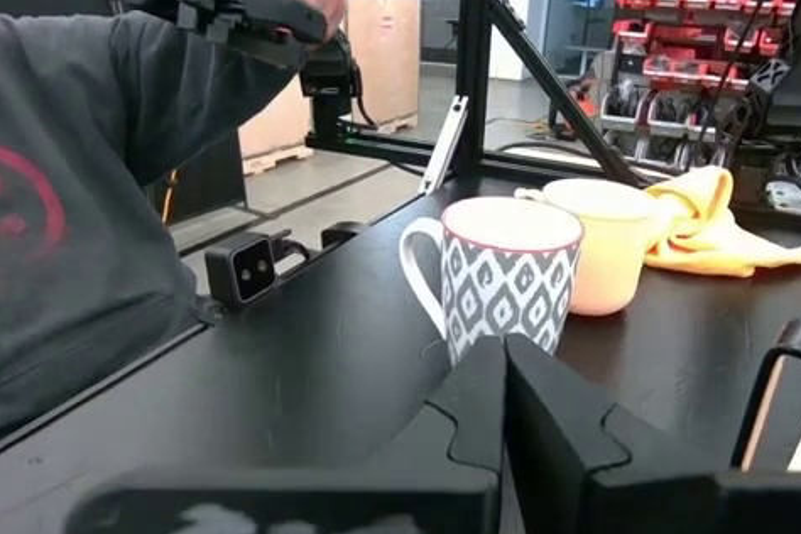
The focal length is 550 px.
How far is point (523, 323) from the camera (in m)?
0.31
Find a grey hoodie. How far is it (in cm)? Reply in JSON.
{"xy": [63, 107], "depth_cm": 46.2}
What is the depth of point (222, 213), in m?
2.68
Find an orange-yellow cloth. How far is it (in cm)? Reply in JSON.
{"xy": [705, 245], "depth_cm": 53.0}
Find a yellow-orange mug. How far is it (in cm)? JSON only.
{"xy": [615, 210], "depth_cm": 40.1}
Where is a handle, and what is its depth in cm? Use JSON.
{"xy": [428, 227], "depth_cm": 33.5}
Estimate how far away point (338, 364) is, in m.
0.37
